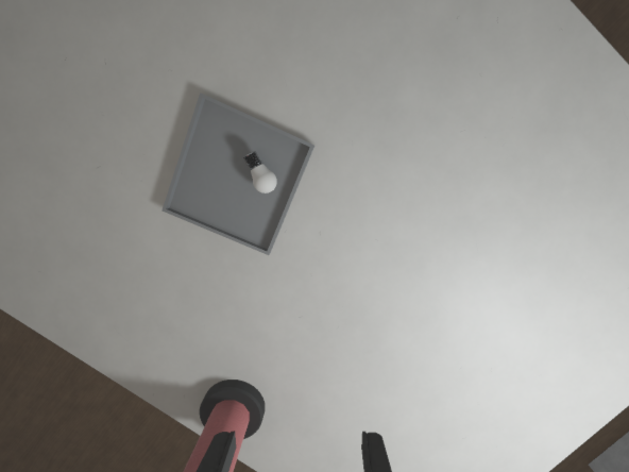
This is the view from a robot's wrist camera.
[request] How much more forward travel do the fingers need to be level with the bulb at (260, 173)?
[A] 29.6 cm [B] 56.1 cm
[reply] [A]
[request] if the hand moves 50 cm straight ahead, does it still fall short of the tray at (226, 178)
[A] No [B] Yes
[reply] [A]
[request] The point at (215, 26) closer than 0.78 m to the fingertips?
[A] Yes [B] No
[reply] [A]
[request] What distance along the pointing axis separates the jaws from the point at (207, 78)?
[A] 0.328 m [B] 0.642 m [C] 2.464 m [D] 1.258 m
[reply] [A]
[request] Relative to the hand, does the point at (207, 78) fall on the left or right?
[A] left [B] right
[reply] [A]
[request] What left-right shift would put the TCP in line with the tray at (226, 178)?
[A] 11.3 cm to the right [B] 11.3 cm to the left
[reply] [B]
